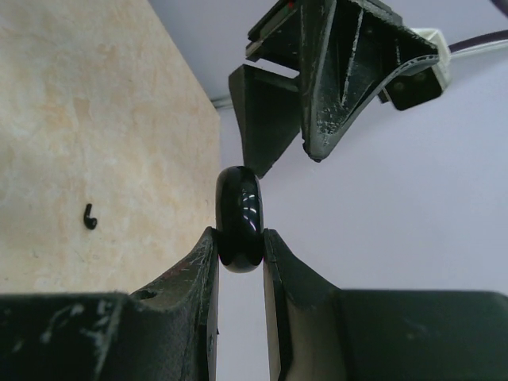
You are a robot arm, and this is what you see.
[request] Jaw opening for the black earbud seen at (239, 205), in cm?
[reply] 1.9 cm
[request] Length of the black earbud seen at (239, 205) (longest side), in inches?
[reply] 1.8 in
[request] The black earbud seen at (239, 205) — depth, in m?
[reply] 0.127 m
